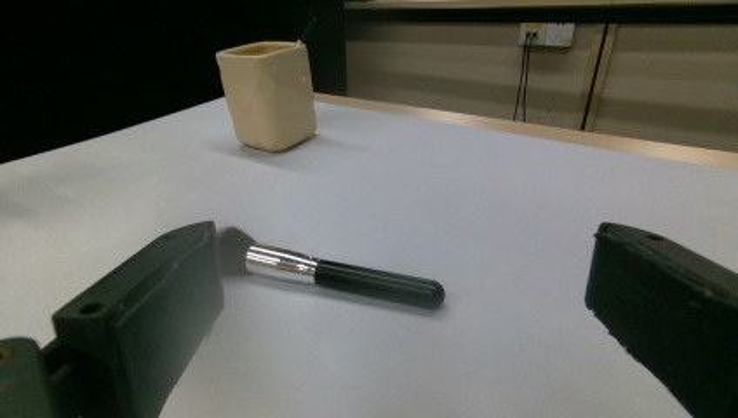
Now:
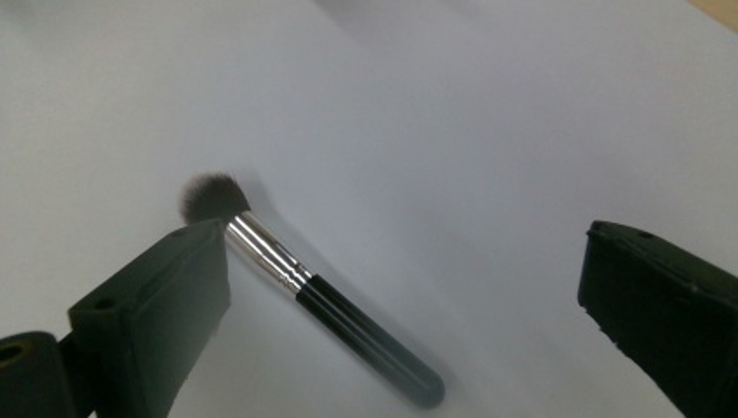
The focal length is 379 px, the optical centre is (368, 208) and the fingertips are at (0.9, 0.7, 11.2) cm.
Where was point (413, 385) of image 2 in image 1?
[419, 291]
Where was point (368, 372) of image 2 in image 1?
[379, 307]
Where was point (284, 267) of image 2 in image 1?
[299, 261]
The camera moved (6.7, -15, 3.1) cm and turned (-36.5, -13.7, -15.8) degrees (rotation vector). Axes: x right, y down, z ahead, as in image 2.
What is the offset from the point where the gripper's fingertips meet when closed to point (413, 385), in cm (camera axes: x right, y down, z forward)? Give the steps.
In image 1: (419, 291)
Lens distortion: small
Corrected for the turn = (419, 291) rotated by (36.5, 13.7, 15.8) degrees = (533, 65)
Disparity in y = 65 − 385 = -320 px
Pixels from centre = 65 − 208 = -143 px
Depth = (focal length × move down − pixels from centre × move ahead) ÷ disparity = (379 × (-15) − (-143) × 3.1) ÷ (-320) = (-5685 − (-443.3)) ÷ (-320) = -5241.7 ÷ (-320) = 16.4 cm
Right of the camera = (x − centre x) × depth ÷ focal length = (413 − 368) × 16.4 ÷ 379 = 1.9 cm
Down from the camera = (y − centre y) × depth ÷ focal length = (385 − 208) × 16.4 ÷ 379 = 7.7 cm
From the fingertips = (right, down, depth) − fingertips = (1.9, 7.7, 16.4) − (0.9, 0.7, 11.2) = (1.0, 7.0, 5.2) cm
Between the fingers? no
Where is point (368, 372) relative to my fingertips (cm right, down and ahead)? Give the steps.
In image 1: (379, 307)
Lens distortion: small
Corrected for the turn = (379, 307) rotated by (36.5, 13.7, 15.8) degrees = (483, 70)
Disparity in y = 70 − 372 = -302 px
Pixels from centre = 70 − 208 = -138 px
Depth = (focal length × move down − pixels from centre × move ahead) ÷ disparity = (379 × (-15) − (-138) × 3.1) ÷ (-302) = (-5685 − (-427.8)) ÷ (-302) = -5257.2 ÷ (-302) = 17.4 cm
Right of the camera = (x − centre x) × depth ÷ focal length = (368 − 368) × 17.4 ÷ 379 = 0.0 cm
Down from the camera = (y − centre y) × depth ÷ focal length = (372 − 208) × 17.4 ÷ 379 = 7.5 cm
From the fingertips = (right, down, depth) − fingertips = (0.0, 7.5, 17.4) − (0.9, 0.7, 11.2) = (-0.9, 6.8, 6.2) cm
Between the fingers? no
